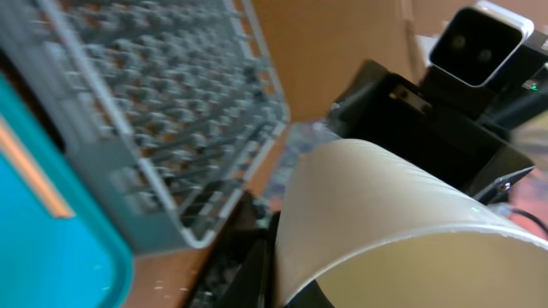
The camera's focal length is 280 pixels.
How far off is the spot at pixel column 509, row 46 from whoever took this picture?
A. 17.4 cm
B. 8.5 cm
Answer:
A
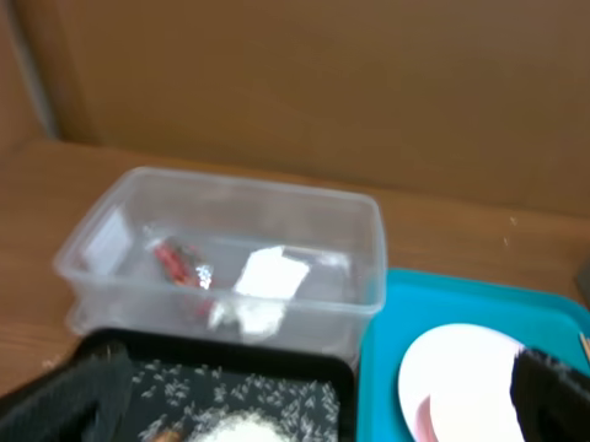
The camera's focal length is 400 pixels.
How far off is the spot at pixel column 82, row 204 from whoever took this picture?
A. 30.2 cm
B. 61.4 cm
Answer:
B
